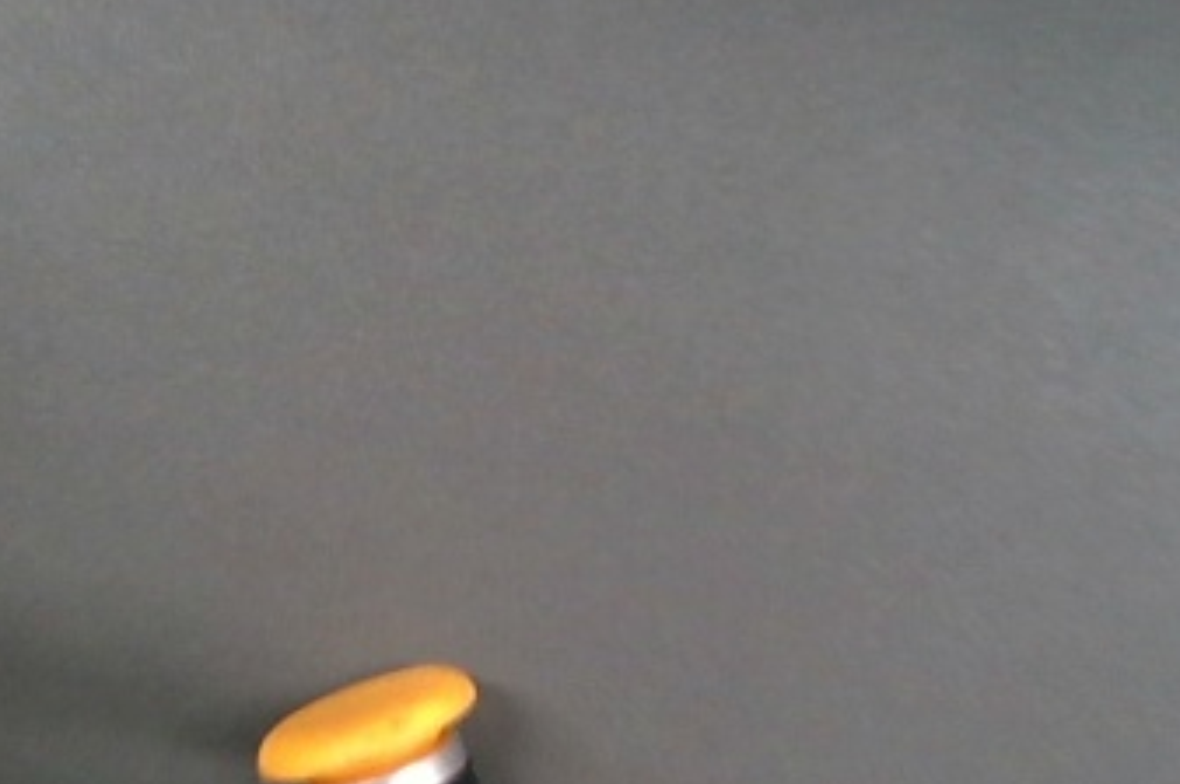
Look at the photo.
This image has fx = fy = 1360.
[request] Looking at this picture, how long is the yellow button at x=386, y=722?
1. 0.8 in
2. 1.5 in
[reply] 2. 1.5 in
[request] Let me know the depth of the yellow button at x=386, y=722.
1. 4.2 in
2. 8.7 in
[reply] 2. 8.7 in
